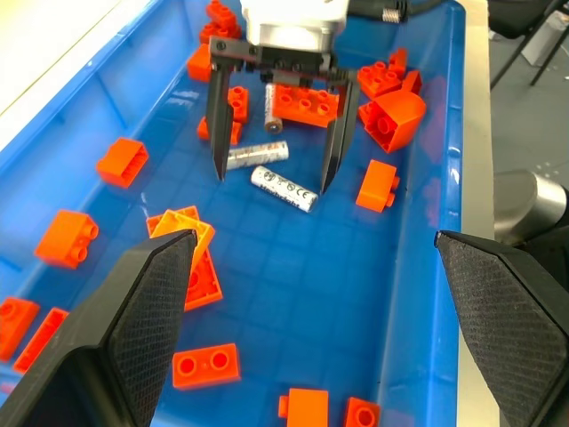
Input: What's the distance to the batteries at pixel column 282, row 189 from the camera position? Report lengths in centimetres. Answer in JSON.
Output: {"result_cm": 23.3}
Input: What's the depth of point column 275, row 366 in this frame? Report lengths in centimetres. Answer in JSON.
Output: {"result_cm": 18.3}
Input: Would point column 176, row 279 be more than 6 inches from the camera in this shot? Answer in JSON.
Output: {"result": false}
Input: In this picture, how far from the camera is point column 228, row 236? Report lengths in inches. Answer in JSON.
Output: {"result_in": 8.8}
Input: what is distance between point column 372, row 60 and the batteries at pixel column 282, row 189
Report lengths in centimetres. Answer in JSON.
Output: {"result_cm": 17.1}
